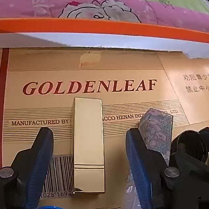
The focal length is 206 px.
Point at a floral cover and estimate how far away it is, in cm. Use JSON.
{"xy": [157, 132], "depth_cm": 12.4}
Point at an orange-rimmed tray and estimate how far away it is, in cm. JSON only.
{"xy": [94, 26], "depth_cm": 17.0}
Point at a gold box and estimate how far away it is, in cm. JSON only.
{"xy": [89, 145], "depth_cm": 11.3}
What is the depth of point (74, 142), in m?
0.113
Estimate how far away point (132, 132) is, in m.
0.113
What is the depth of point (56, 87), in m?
0.157
